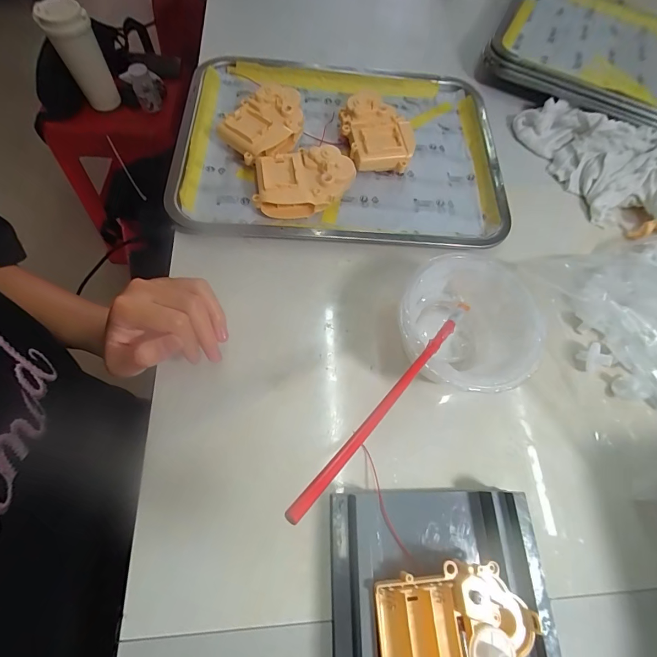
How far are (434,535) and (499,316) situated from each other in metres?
0.191

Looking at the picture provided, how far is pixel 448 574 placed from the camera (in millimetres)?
226

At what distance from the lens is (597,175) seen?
403 millimetres

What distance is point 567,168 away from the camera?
41.8 cm

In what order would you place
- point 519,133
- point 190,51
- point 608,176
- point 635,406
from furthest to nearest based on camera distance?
point 190,51 > point 519,133 > point 608,176 > point 635,406

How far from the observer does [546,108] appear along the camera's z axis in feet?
1.437

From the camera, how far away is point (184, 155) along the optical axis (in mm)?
368

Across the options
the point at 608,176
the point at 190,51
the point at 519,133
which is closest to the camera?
the point at 608,176

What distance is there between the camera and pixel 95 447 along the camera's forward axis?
429 millimetres

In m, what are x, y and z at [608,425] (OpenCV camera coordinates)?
(0.250, 0.086, 0.314)

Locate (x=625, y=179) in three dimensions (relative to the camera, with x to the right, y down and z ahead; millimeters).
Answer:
(332, -167, 392)

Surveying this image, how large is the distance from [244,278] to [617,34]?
693 mm

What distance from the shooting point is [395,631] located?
8.47 inches

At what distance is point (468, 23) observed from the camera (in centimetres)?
58.1

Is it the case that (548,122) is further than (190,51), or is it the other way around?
(190,51)

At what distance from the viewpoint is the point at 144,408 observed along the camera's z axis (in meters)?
0.465

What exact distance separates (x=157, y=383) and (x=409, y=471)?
0.713 ft

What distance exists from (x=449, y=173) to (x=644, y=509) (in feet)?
1.209

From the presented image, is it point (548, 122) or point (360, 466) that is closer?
point (360, 466)

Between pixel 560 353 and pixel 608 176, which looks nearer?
pixel 560 353

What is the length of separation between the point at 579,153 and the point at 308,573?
517mm

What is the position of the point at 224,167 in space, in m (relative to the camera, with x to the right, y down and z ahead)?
(-0.114, -0.178, 0.387)

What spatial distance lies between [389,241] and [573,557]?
303 mm
